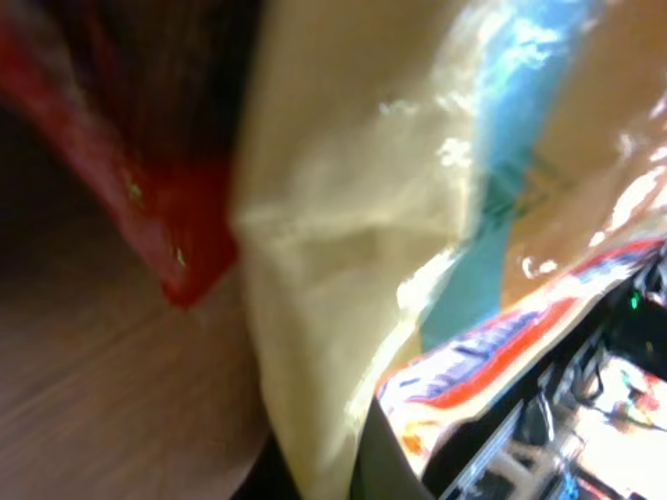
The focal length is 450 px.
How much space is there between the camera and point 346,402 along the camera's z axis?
3.26 inches

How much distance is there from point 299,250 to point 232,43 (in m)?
0.040

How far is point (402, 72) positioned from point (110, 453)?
99 millimetres

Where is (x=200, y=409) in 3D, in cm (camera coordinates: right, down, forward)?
(-3.2, 3.8, 10.8)

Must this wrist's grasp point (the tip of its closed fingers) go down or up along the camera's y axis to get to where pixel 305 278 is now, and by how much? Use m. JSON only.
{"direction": "up", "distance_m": 0.028}

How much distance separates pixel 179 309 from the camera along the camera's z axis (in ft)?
0.297

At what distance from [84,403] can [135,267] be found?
0.094ft

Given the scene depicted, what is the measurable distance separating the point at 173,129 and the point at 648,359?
1.441ft

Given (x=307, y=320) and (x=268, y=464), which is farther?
(x=307, y=320)

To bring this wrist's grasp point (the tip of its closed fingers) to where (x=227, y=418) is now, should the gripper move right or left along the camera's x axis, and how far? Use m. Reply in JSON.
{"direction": "left", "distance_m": 0.027}

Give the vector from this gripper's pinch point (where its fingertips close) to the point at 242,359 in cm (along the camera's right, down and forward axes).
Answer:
(-2.2, -0.7, 1.5)

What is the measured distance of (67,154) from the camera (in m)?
0.064

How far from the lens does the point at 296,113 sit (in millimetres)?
83

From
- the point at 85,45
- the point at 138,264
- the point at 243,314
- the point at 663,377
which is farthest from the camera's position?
the point at 663,377

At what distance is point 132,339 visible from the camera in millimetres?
86

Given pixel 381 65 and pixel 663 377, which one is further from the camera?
pixel 663 377

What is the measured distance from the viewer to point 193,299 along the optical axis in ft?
0.298

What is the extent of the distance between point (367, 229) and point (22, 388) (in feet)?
0.232

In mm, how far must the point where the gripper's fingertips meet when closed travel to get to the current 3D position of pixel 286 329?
19

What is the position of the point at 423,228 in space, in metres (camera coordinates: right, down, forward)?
(0.022, -0.005, 0.112)

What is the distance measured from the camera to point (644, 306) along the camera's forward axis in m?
0.392

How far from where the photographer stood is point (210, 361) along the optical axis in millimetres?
103

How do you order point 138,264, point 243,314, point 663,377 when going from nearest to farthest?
point 138,264, point 243,314, point 663,377

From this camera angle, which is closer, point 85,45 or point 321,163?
point 85,45

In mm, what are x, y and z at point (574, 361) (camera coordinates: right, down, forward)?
(194, 90, 361)

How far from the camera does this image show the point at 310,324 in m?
0.095

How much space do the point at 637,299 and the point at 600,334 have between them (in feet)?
0.178
